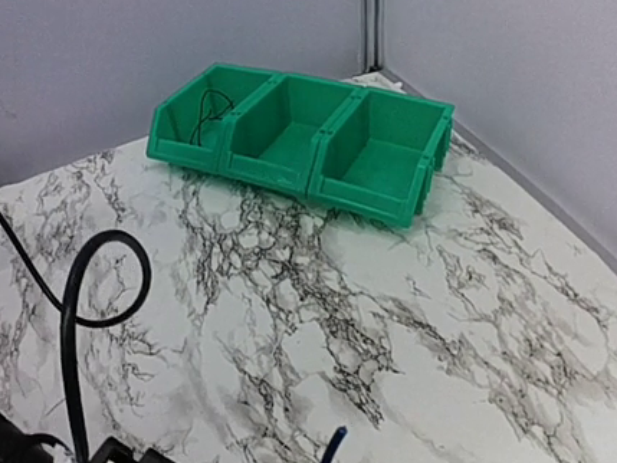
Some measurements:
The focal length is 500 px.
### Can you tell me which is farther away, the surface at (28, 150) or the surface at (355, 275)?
The surface at (28, 150).

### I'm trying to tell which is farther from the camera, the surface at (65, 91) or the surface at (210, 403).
It would be the surface at (65, 91).

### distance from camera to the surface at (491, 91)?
I'd say 0.629 meters.

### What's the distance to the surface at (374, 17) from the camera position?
The depth is 0.824 meters.

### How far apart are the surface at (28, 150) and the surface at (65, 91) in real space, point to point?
Around 0.119 meters.

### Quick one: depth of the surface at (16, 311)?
About 0.488 meters from the camera.

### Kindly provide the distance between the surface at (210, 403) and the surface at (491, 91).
I get 0.526 meters.

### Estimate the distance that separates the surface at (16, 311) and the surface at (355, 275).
About 0.380 meters apart.

